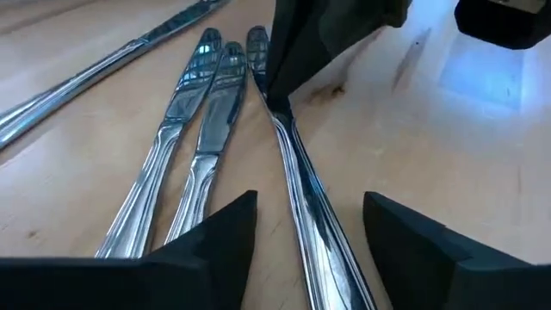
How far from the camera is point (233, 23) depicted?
207mm

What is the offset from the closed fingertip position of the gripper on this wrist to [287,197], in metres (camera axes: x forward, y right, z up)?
(0.004, -0.006, 0.003)

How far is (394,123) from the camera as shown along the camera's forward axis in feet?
0.461

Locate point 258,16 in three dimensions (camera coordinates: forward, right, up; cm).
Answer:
(21.5, -1.5, 10.9)

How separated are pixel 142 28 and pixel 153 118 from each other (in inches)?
3.98

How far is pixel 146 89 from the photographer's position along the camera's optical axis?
0.159 meters

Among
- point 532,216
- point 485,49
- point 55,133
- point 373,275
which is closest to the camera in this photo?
point 373,275

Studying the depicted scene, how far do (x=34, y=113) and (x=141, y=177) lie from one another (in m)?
0.079

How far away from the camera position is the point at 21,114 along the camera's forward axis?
141 millimetres

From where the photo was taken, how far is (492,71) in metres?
0.170

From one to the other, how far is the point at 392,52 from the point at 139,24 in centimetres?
18.3

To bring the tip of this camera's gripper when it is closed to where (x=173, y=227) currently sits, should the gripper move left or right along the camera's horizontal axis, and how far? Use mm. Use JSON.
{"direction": "left", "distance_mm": 50}

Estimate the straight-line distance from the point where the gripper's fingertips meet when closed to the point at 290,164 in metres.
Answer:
0.021

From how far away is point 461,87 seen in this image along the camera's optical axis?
0.523 feet

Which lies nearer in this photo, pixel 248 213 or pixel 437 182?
pixel 248 213

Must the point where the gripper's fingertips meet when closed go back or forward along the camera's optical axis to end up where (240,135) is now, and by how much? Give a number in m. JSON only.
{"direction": "forward", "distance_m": 0.026}

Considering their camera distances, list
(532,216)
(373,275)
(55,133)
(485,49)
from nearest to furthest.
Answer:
(373,275), (532,216), (55,133), (485,49)

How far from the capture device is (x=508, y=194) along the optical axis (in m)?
0.115

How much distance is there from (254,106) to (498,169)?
118mm

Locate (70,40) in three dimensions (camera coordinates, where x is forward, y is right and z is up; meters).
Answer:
(0.192, -0.145, 0.082)

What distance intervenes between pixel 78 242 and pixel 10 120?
8.7 cm

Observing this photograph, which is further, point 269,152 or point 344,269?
point 269,152

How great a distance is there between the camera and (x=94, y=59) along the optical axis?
17.7cm

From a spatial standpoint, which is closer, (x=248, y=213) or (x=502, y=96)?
(x=248, y=213)

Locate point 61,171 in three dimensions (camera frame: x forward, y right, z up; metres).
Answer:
(0.121, -0.095, -0.006)

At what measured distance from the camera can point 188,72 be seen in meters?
0.164
